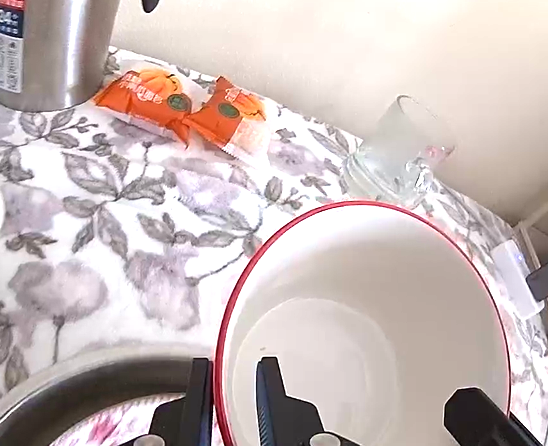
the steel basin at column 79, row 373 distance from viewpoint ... 155 mm
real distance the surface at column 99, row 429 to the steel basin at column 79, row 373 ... 28 mm
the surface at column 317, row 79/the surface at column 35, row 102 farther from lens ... The surface at column 317, row 79
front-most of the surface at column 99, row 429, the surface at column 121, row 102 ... The surface at column 99, row 429
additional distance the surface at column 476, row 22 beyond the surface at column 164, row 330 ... 170 mm
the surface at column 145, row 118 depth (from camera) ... 331 mm
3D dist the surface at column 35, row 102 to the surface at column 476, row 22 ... 516 mm
